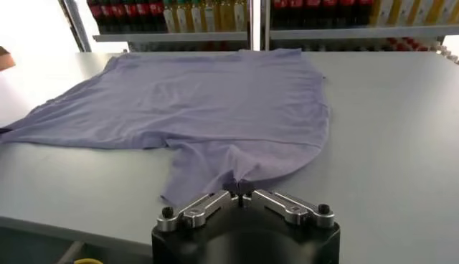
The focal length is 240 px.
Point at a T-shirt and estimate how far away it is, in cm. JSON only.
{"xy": [209, 100], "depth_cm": 45.8}
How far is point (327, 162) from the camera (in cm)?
30.9
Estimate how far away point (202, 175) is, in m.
0.293
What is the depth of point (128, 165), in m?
0.329
